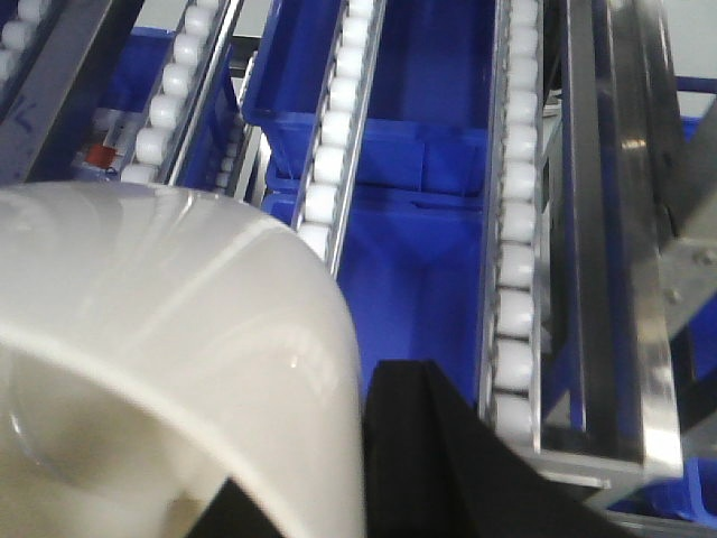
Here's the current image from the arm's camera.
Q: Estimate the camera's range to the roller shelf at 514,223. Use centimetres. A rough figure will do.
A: 41 centimetres
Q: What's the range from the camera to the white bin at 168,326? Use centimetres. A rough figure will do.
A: 8 centimetres
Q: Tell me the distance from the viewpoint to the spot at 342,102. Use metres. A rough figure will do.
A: 0.47 metres
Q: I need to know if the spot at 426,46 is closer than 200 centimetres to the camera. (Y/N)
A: Y
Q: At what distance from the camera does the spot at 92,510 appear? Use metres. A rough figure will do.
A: 0.14 metres
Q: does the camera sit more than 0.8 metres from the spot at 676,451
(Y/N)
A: N
